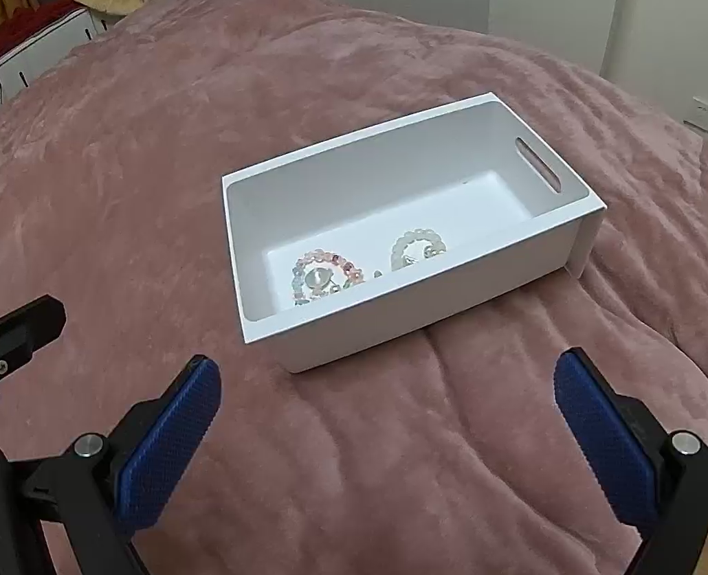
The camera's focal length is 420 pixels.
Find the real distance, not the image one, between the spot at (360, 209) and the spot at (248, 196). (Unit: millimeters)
122 millimeters
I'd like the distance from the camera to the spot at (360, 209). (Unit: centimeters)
44.4 centimeters
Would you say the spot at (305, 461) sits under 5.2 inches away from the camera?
nope
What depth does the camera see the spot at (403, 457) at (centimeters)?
30.2 centimeters
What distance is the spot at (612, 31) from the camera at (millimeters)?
830 millimeters
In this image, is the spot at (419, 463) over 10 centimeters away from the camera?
yep
